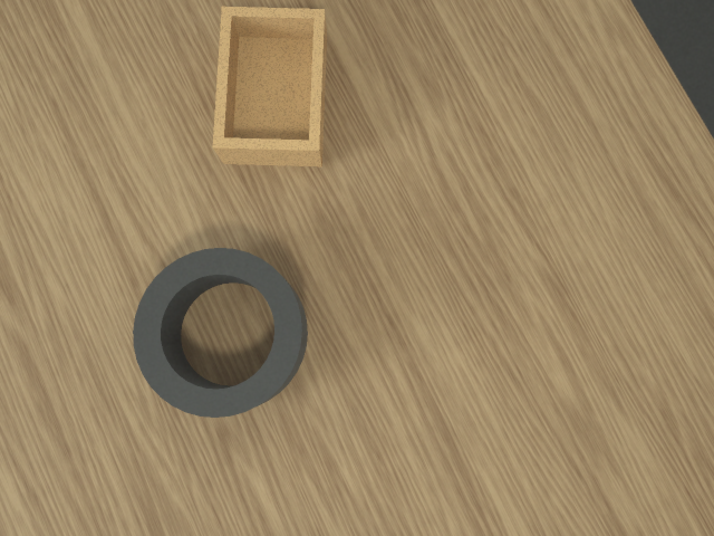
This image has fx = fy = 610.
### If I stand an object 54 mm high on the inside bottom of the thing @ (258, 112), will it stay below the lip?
Nope

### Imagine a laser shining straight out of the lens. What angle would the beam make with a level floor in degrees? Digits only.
82

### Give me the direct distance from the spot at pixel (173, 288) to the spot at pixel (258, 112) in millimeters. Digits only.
154

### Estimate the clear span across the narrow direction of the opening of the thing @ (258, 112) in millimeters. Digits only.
61

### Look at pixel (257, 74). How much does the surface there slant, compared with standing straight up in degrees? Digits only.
90

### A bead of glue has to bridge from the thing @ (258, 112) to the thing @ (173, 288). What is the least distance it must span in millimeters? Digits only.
74

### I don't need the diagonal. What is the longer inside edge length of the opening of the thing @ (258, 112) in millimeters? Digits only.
93

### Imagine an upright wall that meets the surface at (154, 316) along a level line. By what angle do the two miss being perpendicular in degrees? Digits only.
0

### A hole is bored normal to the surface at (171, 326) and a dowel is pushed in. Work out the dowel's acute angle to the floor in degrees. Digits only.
0

